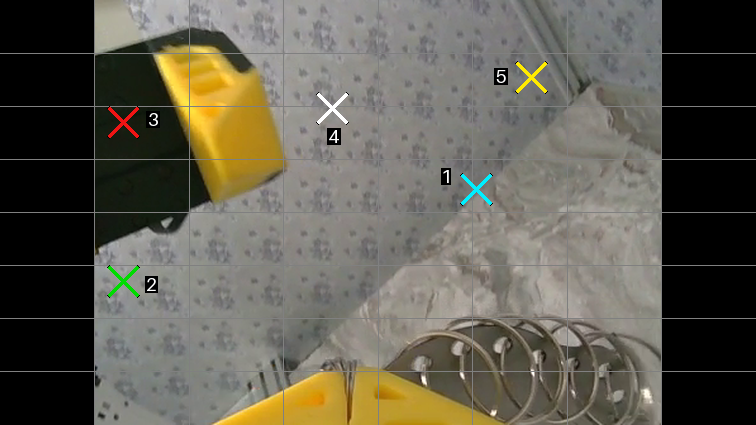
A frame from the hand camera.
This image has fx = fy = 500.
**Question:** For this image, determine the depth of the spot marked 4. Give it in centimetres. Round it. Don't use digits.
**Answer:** seventy-seven centimetres

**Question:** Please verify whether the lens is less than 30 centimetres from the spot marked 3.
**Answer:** yes

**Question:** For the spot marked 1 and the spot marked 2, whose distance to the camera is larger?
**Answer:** the spot marked 1

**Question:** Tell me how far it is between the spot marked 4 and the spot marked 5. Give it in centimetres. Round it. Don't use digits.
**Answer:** thirty-seven centimetres

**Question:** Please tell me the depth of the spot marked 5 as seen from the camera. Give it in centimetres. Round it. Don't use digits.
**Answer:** eighty-eight centimetres

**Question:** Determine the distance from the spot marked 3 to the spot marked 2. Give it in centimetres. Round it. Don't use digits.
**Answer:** sixty-five centimetres

